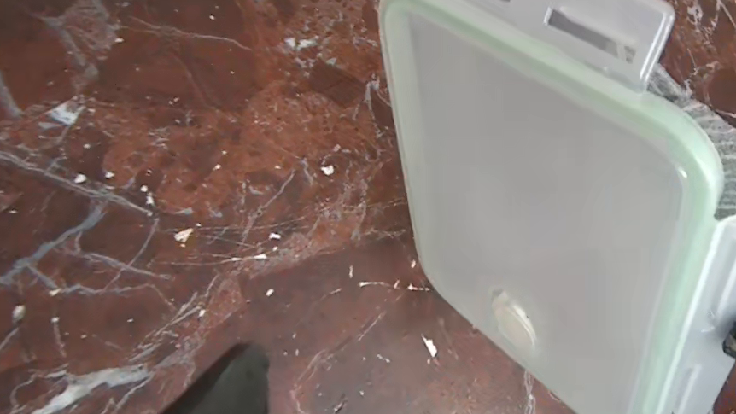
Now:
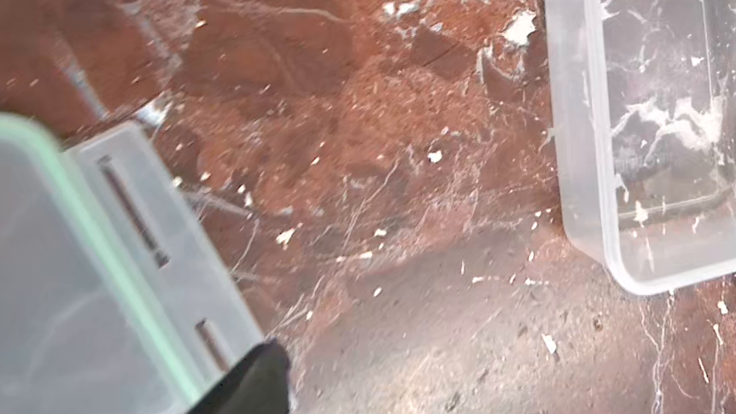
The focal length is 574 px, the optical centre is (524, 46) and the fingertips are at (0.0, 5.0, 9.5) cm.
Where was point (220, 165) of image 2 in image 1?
[125, 165]
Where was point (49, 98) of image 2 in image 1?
out of view
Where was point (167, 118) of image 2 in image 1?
[78, 119]
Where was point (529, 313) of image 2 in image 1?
[412, 318]
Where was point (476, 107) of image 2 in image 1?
[365, 130]
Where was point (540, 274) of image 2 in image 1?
[421, 280]
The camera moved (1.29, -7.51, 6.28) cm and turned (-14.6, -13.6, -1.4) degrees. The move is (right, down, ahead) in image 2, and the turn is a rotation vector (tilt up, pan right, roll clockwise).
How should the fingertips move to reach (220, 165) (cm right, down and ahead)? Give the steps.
Same point in image 1: (125, 165)
Lens distortion: small
Corrected for the turn = (125, 165) rotated by (14.6, 13.6, 1.4) degrees = (305, 4)
Disparity in y = 4 - 165 = -161 px
Pixels from centre = 4 - 46 = -42 px
Depth = (focal length · move down - pixels from centre · move ahead) / disparity = (574 · (-7.51) - (-42) · 6.28) / (-161) = (-4310.74 - (-263.76)) / (-161) = -4046.98 / (-161) = 25.1 cm
Right of the camera ≈ -13.3 cm
Down from the camera ≈ 4.9 cm
From the fingertips = (right, down, depth) - fingertips = (-13.3, 4.9, 25.1) - (0.0, 5.0, 9.5) = (-13.3, -0.1, 15.6) cm
Between the fingers? no
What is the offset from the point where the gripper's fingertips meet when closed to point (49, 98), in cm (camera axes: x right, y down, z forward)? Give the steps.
Same point in image 1: out of view, so can't triangulate
Depth by eye ≈ 23.0 cm
Right of the camera ≈ -19.1 cm
Down from the camera ≈ 1.9 cm
From the fingertips = (right, down, depth) - fingertips = (-19.1, 1.9, 23.0) - (0.0, 5.0, 9.5) = (-19.1, -3.1, 13.5) cm
Between the fingers? no
